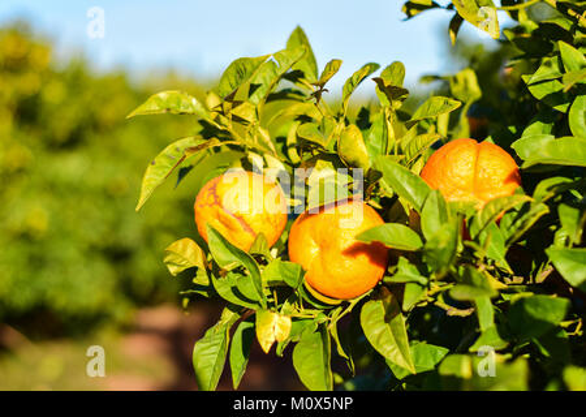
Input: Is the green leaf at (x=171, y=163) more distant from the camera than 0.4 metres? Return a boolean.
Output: True
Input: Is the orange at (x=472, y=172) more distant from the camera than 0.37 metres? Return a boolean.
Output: True
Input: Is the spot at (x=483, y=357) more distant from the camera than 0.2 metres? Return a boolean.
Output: True
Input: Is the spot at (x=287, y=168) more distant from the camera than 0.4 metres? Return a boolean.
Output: True
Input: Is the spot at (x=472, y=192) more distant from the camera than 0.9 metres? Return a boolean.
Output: False
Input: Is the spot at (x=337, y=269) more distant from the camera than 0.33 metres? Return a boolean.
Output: True
